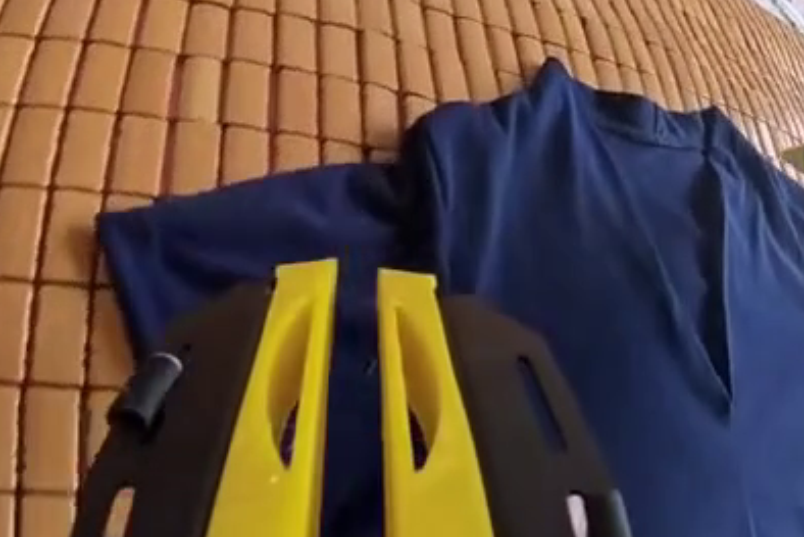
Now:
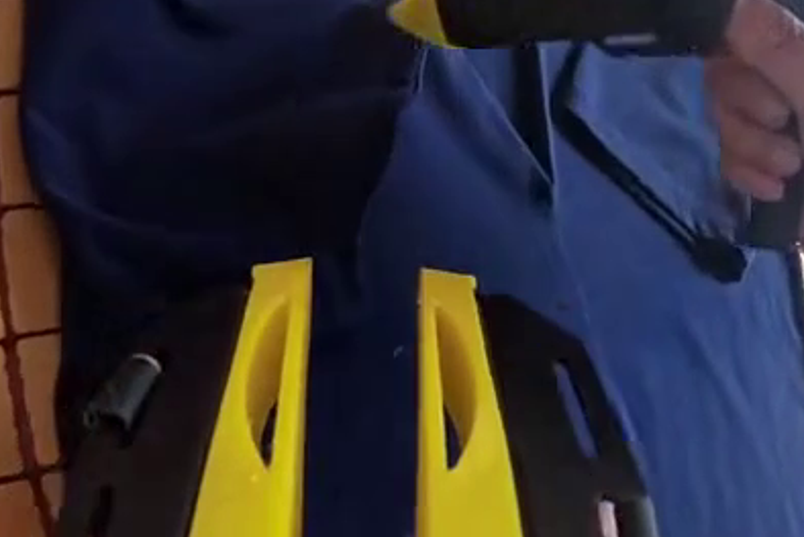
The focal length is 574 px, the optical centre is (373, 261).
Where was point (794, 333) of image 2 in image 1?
out of view
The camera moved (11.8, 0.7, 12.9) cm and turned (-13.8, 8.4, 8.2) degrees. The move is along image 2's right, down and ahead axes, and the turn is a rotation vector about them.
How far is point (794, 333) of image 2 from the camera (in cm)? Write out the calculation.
Same point in image 1: out of view, so can't triangulate
Depth by eye ~ 36.2 cm
